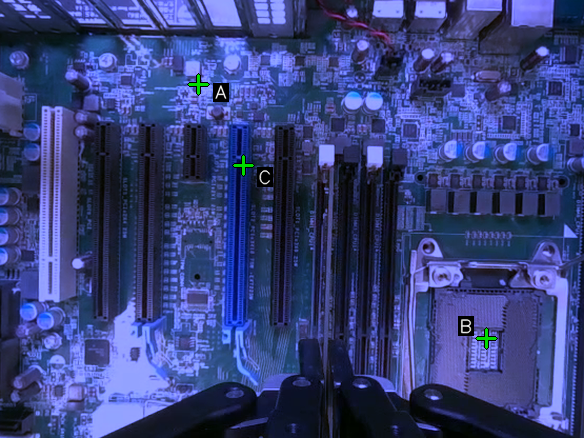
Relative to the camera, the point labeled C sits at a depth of 7.2 inches.
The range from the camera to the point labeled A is 7.6 inches.
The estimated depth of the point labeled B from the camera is 7.5 inches.
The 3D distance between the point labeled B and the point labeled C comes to 5.4 inches.
